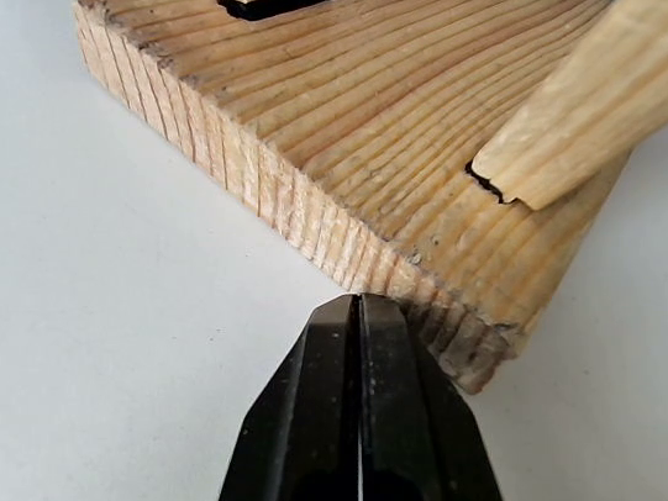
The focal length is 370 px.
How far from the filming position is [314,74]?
0.12 meters

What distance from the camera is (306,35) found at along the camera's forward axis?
129 mm

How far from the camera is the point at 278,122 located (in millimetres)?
104

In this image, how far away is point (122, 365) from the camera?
0.09 metres

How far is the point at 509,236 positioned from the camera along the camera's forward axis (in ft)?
0.31

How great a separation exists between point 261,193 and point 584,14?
0.615 feet

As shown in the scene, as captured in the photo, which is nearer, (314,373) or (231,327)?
(314,373)

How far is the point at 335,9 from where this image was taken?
14.2cm

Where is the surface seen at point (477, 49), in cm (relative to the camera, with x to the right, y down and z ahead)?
(5.2, -7.3, 14.2)

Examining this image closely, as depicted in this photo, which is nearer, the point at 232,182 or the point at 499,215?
the point at 499,215

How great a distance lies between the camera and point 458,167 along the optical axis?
0.338 feet

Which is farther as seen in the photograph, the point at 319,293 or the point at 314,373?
the point at 319,293

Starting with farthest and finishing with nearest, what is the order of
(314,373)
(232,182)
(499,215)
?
(232,182), (499,215), (314,373)

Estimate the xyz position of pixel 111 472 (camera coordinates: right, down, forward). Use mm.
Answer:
(-49, 48, 80)

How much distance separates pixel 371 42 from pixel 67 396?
0.444 feet

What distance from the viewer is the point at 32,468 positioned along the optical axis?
0.258 feet

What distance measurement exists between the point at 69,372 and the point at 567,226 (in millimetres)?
130

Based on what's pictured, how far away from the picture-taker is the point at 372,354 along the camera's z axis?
6.7 centimetres

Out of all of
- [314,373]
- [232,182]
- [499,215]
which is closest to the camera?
[314,373]

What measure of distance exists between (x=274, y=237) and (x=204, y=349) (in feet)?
0.13

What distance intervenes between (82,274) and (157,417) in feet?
0.15

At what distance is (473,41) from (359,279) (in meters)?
0.11

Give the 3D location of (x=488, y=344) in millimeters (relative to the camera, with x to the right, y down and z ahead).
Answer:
(35, 22, 83)
